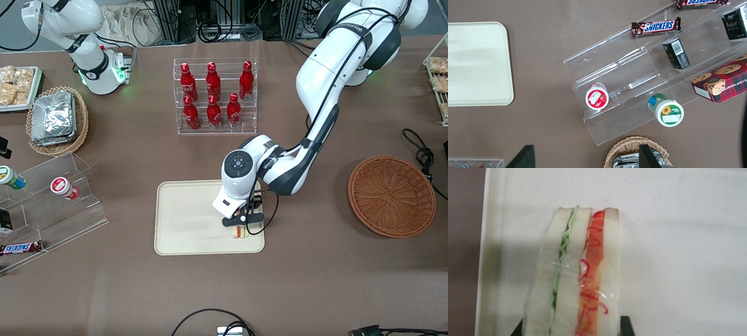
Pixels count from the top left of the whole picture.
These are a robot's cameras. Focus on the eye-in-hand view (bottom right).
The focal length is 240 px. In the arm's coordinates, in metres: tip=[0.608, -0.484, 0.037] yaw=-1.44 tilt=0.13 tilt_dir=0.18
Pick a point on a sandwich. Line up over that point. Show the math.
Sandwich: at (575, 301)
Where the gripper would land: (577, 325)
Error right in the image ≈ 0.003 m
Error up in the image ≈ 0.027 m
Image right, in the arm's axes = (cos(yaw), sin(yaw)) = (cos(-1.44), sin(-1.44)) = (0.130, -0.991)
Image up, in the arm's axes = (-sin(yaw), cos(yaw)) = (0.991, 0.130)
Move = error right × image right + error up × image up = 0.003 × (0.130, -0.991) + 0.027 × (0.991, 0.130) = (0.027, 0.001) m
Goal = tip + move = (0.608, -0.484) + (0.027, 0.001) = (0.635, -0.483) m
Length of the move = √(0.027² + 0.001²) = 0.027 m
Already lined up (within 0.02 m)? 0.027 ≥ 0.02, so no
